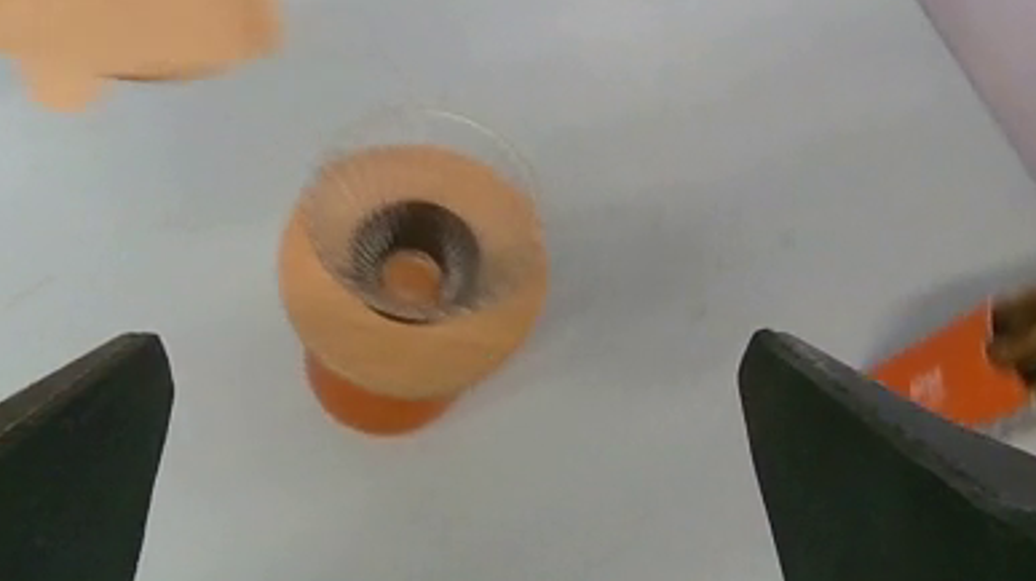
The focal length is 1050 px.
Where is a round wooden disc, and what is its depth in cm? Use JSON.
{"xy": [410, 362], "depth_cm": 44.8}
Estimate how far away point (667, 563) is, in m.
0.565
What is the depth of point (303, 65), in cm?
67.8
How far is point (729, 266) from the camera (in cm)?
65.3
